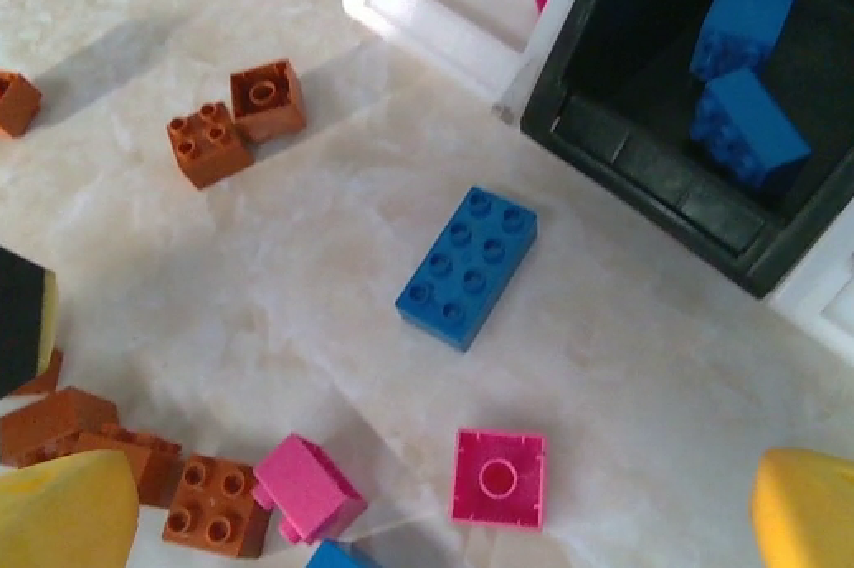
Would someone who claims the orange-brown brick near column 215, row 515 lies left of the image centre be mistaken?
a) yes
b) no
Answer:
b
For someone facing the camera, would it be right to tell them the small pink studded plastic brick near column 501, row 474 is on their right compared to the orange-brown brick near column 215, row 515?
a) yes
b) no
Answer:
b
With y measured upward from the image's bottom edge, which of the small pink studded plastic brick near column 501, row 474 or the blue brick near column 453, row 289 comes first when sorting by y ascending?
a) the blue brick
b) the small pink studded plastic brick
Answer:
b
